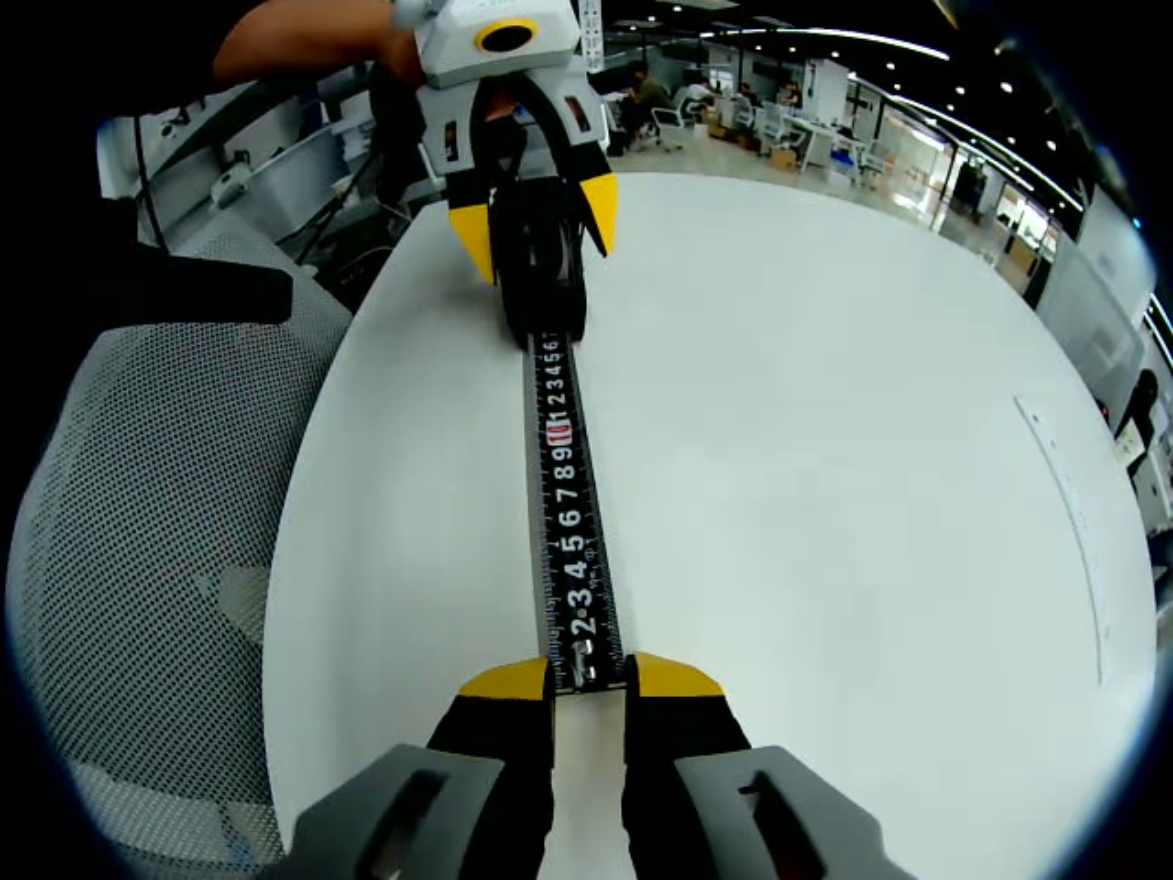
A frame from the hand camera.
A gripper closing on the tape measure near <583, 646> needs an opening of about 25 millimeters.
